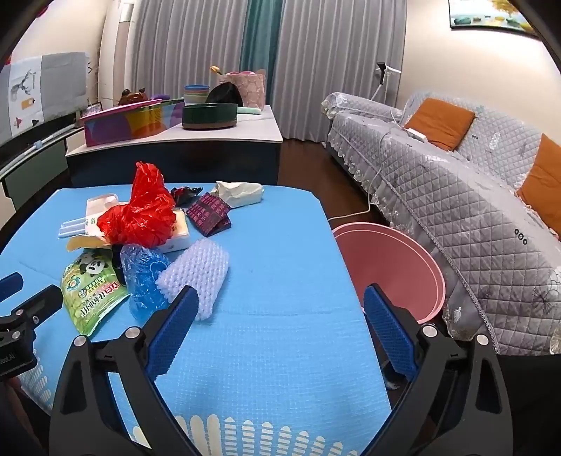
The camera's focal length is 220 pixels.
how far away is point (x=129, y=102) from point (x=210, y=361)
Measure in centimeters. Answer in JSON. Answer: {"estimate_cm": 66.8}
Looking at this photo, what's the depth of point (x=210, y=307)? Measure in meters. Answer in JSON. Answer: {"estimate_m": 0.190}
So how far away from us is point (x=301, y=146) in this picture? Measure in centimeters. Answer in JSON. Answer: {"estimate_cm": 203.1}
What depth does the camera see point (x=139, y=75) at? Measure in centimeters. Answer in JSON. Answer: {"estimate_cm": 147.4}
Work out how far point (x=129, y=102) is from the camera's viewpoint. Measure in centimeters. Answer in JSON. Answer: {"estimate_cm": 42.5}
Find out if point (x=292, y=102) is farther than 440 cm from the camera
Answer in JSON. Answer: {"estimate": false}
